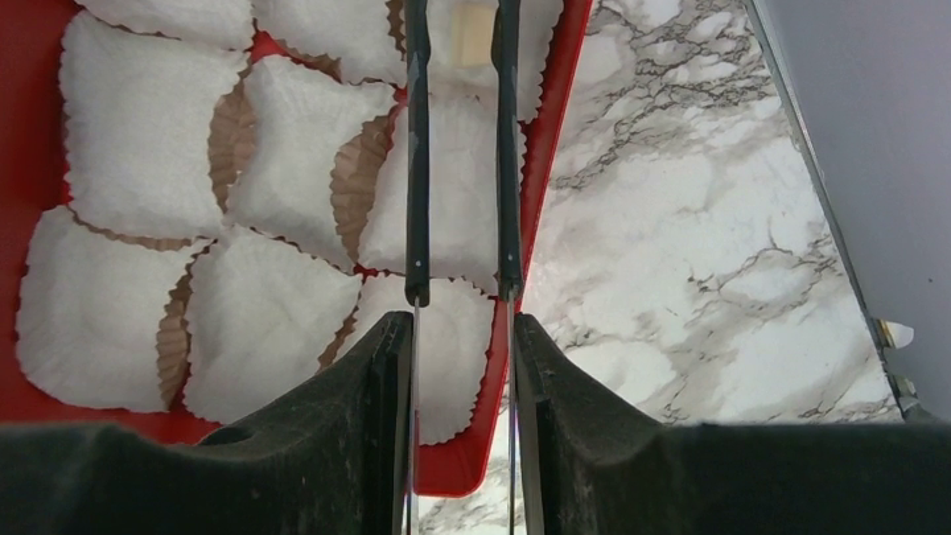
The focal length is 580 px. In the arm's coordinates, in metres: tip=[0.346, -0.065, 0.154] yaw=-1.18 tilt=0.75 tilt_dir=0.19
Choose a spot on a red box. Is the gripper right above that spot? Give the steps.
Red box: at (31, 7)
Spot straight below the gripper: (427, 258)
Gap right in the picture ≈ -0.142 m
Gap up in the picture ≈ 0.099 m
Picture right, in the arm's axes = (cos(yaw), sin(yaw)) = (cos(-1.18), sin(-1.18)) = (0.381, -0.925)
Picture up, in the arm's axes = (-sin(yaw), cos(yaw)) = (0.925, 0.381)
Move = gap right * picture right + gap up * picture up = -0.142 * (0.381, -0.925) + 0.099 * (0.925, 0.381) = (0.037, 0.169) m
New position = tip + move = (0.346, -0.065) + (0.037, 0.169) = (0.383, 0.104) m
Distance to move = sqrt(0.037^2 + 0.169^2) = 0.173 m
Lined up (within 0.02 m)? 0.173 >= 0.02, so no
